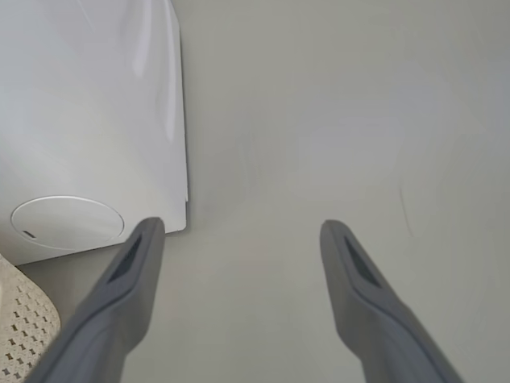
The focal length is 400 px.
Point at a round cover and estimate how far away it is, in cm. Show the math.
Pixel: (68, 223)
Endpoints: (11, 224), (124, 224)
Apparent size = 124 - 11 = 113 px
Real size ~ 10.7 cm
Depth = focal length * real size / apparent size = 400 * 10.7 / 113 = 37.9 cm
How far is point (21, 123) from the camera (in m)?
0.280
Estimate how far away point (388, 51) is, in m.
0.523
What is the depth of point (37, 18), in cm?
21.9
